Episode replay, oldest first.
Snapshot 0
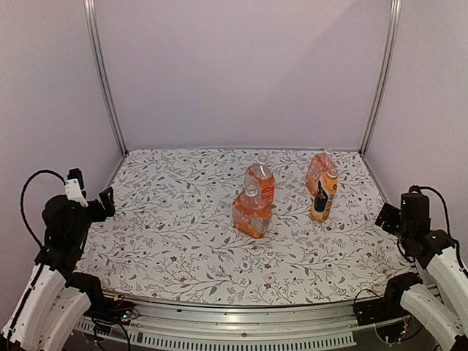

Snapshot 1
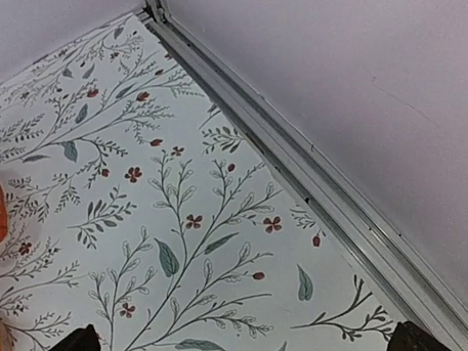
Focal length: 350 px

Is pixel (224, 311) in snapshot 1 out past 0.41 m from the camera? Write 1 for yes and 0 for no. 0
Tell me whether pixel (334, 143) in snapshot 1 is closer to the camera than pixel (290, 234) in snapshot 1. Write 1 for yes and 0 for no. 0
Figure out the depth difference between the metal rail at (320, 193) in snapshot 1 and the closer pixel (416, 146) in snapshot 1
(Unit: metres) Approximately 0.063 m.
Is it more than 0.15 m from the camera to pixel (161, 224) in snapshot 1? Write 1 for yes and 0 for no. 1
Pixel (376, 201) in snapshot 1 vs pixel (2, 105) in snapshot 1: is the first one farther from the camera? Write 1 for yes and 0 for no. 0
